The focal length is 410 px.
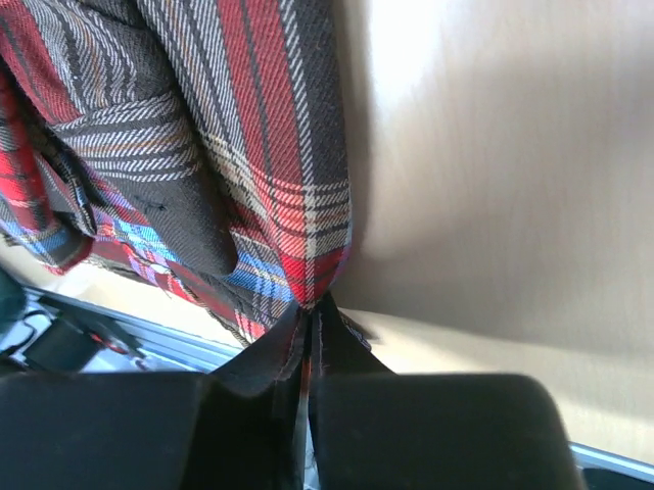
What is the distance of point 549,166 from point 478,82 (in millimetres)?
21

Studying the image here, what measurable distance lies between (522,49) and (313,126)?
0.135ft

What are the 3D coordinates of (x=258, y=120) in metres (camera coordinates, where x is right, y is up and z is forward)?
(-0.016, 0.028, 0.089)

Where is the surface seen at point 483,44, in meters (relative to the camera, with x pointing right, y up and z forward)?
(0.024, 0.032, 0.063)

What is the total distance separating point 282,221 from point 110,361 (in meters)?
0.47

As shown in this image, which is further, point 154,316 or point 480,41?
point 154,316

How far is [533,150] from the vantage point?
0.07 m

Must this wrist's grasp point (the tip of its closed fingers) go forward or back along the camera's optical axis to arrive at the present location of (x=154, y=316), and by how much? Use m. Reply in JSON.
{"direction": "forward", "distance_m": 0.154}

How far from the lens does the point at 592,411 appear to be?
129mm

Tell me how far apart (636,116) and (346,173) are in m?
0.05

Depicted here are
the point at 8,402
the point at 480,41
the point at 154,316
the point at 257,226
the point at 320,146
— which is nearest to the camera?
the point at 8,402

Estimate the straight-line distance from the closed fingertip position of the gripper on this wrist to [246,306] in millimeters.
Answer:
30

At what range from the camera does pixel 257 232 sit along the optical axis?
0.13 m

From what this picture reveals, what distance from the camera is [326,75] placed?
0.257ft

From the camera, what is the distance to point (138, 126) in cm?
10.0

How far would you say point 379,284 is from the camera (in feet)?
0.42

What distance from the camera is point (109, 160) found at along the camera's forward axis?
11.2 centimetres

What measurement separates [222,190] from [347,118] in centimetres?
5.0

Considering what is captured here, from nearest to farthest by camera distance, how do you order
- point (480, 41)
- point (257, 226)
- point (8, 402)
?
point (8, 402) → point (480, 41) → point (257, 226)

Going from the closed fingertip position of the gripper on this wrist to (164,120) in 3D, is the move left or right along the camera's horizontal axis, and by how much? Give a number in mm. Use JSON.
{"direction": "left", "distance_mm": 35}

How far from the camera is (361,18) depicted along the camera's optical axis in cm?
7.0

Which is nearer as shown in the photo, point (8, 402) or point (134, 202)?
point (8, 402)

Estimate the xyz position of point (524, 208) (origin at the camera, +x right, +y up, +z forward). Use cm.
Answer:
(4.0, 0.8, 8.2)

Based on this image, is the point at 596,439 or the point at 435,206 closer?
the point at 435,206

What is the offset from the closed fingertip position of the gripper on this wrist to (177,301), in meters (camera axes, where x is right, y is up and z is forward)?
(-0.088, -0.014, 0.097)

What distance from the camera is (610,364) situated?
107mm

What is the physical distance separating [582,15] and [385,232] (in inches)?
2.48
